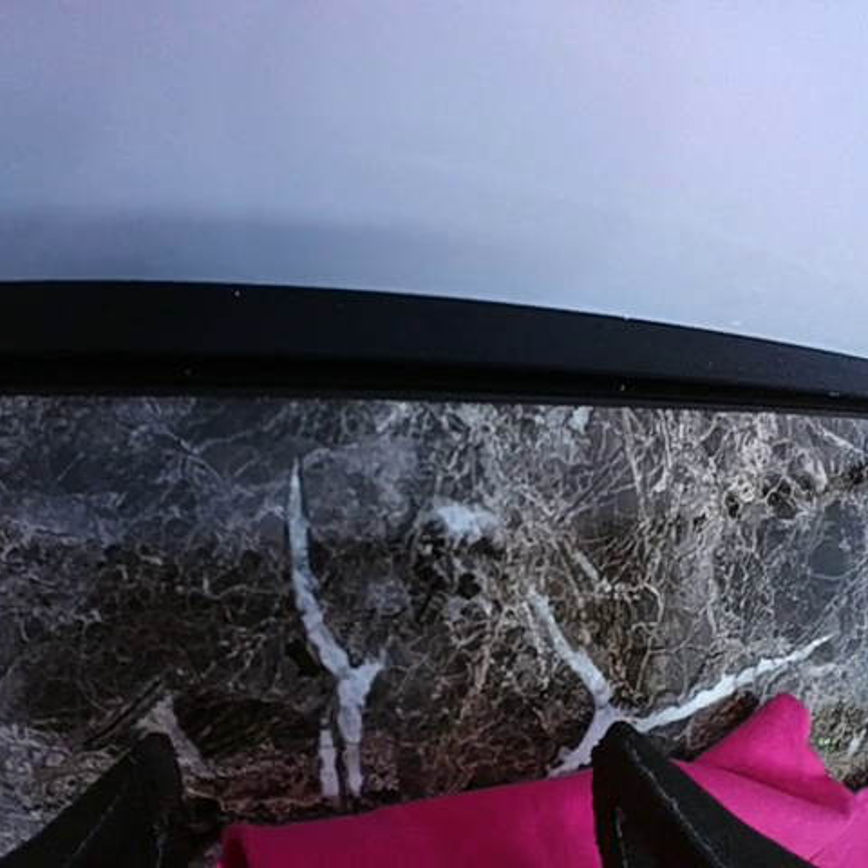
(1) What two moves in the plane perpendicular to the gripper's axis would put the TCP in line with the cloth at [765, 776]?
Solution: Right 105 mm, then down 51 mm.
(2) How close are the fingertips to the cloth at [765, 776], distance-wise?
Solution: About 118 mm.
